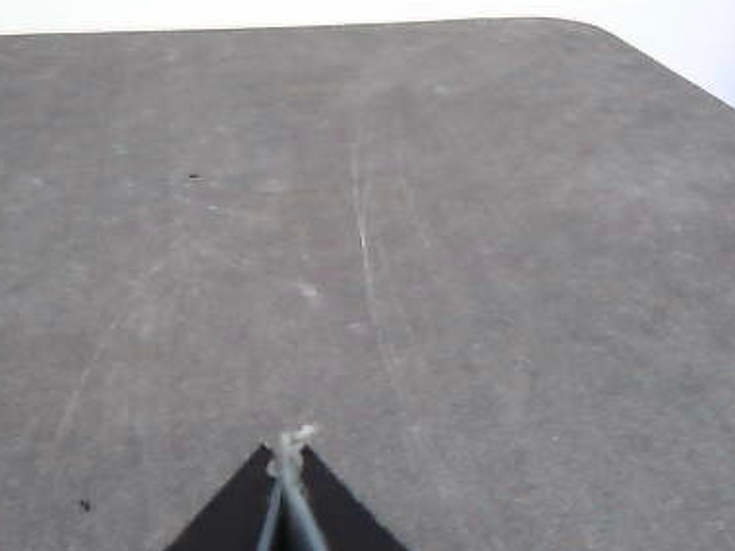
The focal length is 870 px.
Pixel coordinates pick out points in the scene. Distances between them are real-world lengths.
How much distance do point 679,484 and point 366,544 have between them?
0.784 ft

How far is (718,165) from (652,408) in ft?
0.844

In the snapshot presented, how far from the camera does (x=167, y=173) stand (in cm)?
49.2

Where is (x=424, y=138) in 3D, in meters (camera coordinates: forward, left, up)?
(0.557, -0.036, 0.087)

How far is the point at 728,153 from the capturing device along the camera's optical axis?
562 millimetres

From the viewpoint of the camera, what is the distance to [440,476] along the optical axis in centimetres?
30.0

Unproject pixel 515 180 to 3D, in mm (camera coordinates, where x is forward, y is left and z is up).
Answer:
(510, -84, 54)

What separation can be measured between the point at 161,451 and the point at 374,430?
0.252ft

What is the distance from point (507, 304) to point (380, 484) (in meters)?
0.131

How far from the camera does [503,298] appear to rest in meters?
0.401

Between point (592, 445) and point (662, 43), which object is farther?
point (662, 43)

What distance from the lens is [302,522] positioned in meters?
0.104

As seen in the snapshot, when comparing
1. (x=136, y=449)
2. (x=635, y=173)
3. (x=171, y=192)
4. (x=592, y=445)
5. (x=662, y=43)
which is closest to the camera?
(x=136, y=449)

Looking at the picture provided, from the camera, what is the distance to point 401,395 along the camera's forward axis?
336 millimetres

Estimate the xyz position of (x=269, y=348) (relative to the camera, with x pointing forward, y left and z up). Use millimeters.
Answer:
(354, 40, -30)

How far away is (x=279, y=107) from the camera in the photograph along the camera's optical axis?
0.591m

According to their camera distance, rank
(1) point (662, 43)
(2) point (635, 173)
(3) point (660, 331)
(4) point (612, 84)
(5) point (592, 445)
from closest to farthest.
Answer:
(5) point (592, 445)
(3) point (660, 331)
(2) point (635, 173)
(4) point (612, 84)
(1) point (662, 43)

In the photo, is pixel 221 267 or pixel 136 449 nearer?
pixel 136 449

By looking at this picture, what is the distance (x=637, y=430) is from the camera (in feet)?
1.078

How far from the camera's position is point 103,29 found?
71.0cm

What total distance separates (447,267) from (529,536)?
0.165 metres

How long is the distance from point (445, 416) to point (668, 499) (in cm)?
7.9
